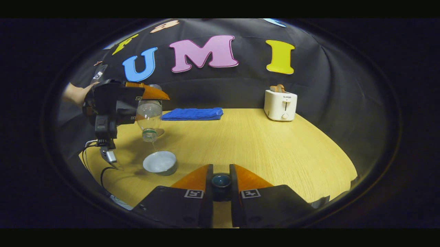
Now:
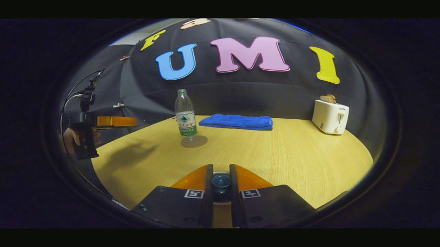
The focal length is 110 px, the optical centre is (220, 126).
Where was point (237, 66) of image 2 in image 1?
[189, 66]
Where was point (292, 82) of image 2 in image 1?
[241, 76]
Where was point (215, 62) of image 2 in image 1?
[171, 64]
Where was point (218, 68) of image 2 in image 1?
[173, 69]
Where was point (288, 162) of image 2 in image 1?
[225, 144]
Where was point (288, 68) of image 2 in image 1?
[236, 63]
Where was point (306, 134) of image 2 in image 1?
[251, 121]
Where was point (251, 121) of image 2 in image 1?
[202, 113]
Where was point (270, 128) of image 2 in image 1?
[217, 118]
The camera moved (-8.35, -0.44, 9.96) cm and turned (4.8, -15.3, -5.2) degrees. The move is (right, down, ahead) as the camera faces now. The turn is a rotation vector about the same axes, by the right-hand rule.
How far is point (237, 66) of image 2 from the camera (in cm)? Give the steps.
Same point in image 1: (189, 66)
Lens distortion: too large to triangulate
Depth by eye ≈ 52.1 cm
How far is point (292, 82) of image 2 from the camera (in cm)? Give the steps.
Same point in image 1: (241, 76)
Lens distortion: too large to triangulate
Depth by eye ≈ 46.9 cm
